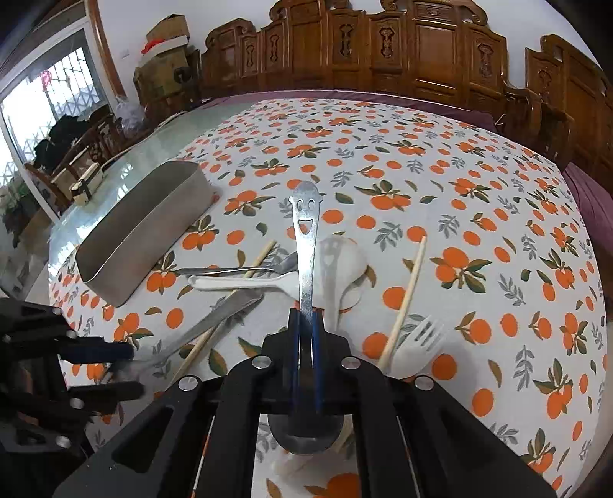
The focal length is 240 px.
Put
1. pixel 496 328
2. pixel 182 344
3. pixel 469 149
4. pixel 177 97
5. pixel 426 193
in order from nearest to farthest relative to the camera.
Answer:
pixel 496 328
pixel 182 344
pixel 426 193
pixel 469 149
pixel 177 97

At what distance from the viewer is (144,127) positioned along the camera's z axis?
137.8cm

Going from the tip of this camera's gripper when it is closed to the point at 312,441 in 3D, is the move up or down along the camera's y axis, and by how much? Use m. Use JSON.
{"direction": "down", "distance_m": 0.058}

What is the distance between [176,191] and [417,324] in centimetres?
27.7

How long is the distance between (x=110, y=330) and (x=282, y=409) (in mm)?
255

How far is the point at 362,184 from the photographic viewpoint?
0.268m

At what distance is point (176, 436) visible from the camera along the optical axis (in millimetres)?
42

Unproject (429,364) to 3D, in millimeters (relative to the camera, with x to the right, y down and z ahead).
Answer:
(88, 75, 139)

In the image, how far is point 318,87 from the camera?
1.067 m

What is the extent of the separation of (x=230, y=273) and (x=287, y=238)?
6.5 cm

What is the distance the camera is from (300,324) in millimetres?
111

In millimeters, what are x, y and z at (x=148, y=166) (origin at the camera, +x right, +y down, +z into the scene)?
(-406, -239, 482)

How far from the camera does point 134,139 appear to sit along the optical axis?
1.349m

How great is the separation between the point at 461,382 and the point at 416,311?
0.068 m

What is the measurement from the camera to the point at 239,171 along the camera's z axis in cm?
33.6

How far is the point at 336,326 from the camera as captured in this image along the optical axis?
6.63 inches

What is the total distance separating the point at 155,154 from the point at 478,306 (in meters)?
0.772

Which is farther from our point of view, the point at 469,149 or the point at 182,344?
the point at 469,149

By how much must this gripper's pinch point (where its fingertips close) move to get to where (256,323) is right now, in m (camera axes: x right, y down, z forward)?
(-0.040, 0.015, 0.053)

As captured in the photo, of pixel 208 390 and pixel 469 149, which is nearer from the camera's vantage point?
pixel 208 390

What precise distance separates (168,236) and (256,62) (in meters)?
1.577

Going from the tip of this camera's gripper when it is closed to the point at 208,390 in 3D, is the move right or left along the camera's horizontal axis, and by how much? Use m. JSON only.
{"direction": "left", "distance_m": 0.035}

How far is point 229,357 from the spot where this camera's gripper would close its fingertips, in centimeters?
8.1

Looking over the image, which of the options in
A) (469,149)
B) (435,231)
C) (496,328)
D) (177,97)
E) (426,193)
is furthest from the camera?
(177,97)

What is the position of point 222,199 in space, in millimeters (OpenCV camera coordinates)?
(-111, -80, 297)

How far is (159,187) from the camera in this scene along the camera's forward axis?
0.317m

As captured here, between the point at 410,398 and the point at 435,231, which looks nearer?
the point at 410,398
